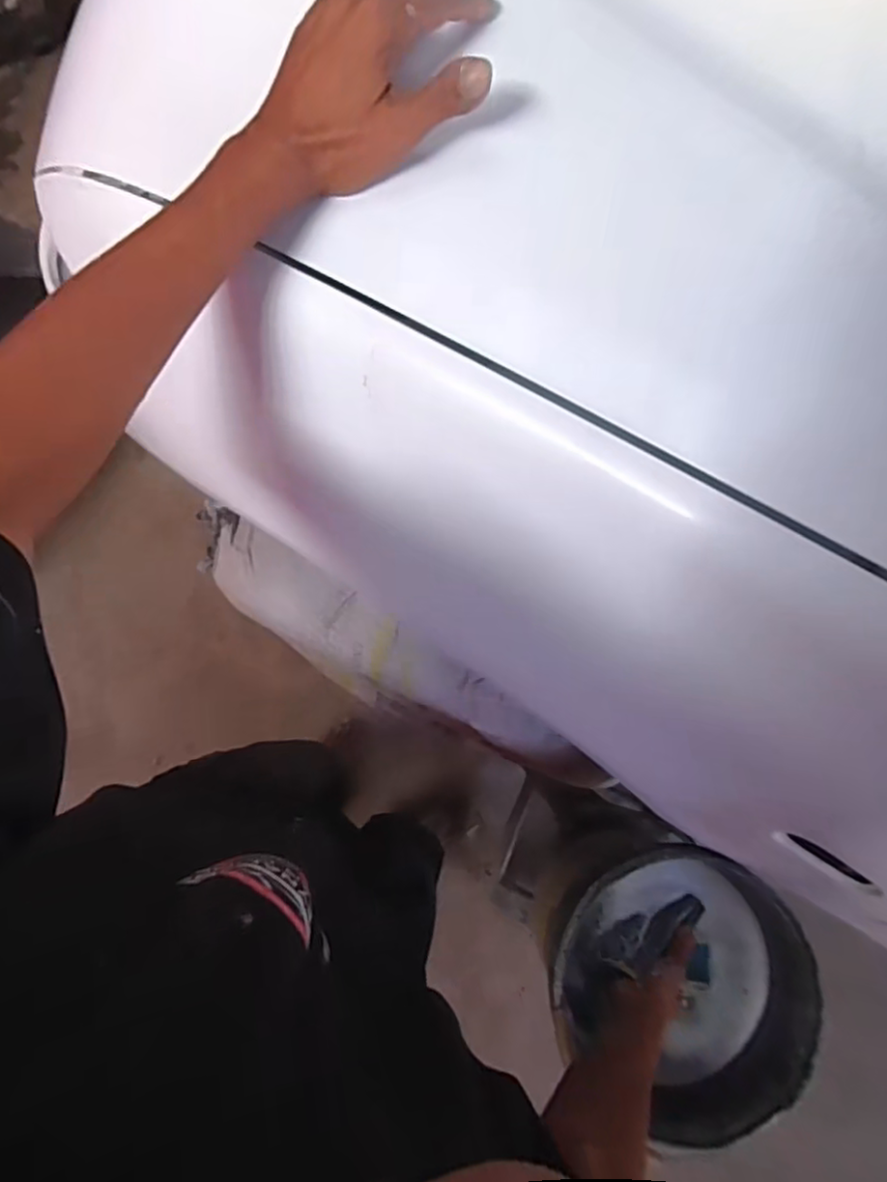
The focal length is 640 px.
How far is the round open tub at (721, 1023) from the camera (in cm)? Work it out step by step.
Opposite edges: (685, 845), (685, 1150)
Real size ≈ 37.2 cm
Apparent size = 1150 − 845 = 305 px
Depth = focal length × real size / apparent size = 640 × 37.2 / 305 = 78.1 cm
